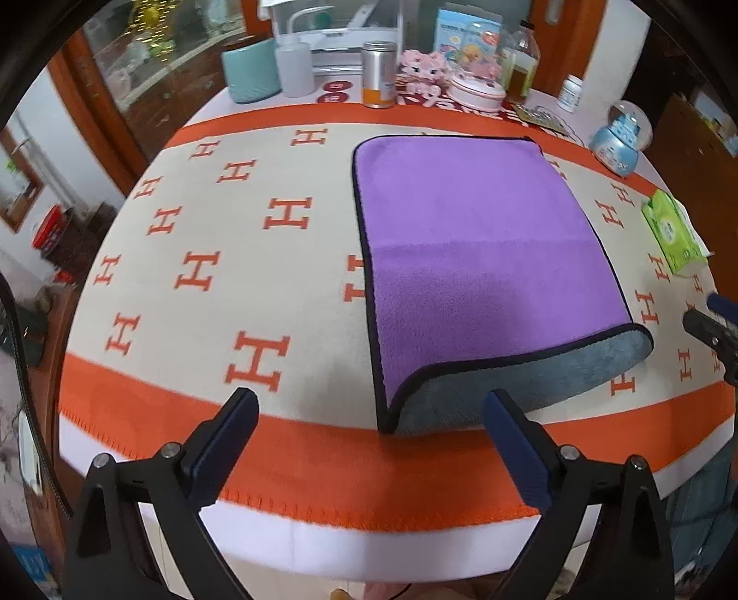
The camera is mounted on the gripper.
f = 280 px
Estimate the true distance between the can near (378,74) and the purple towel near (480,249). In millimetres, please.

306 millimetres.

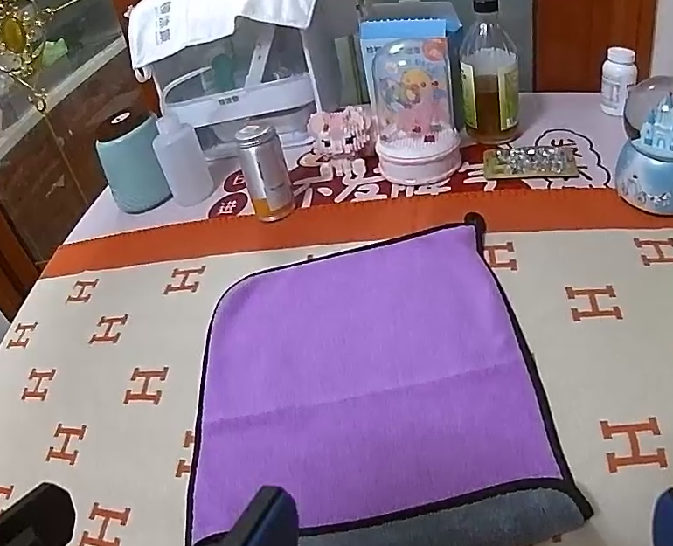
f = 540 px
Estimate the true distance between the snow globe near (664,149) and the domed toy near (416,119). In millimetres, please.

290 millimetres.

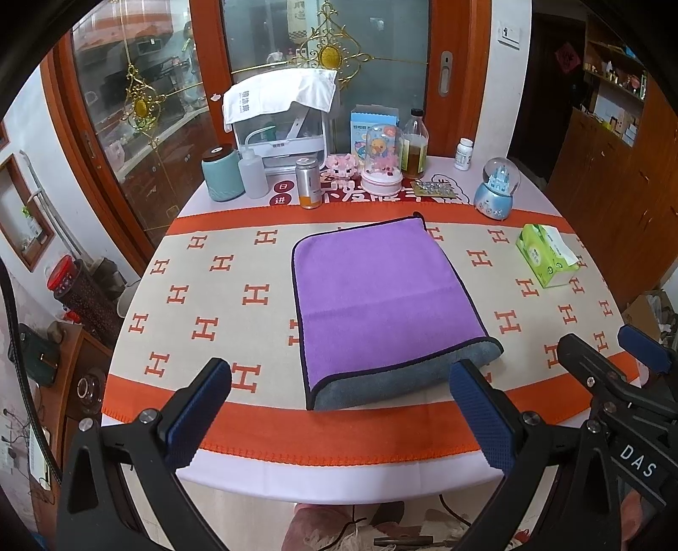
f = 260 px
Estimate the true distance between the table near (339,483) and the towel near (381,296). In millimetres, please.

289 millimetres.

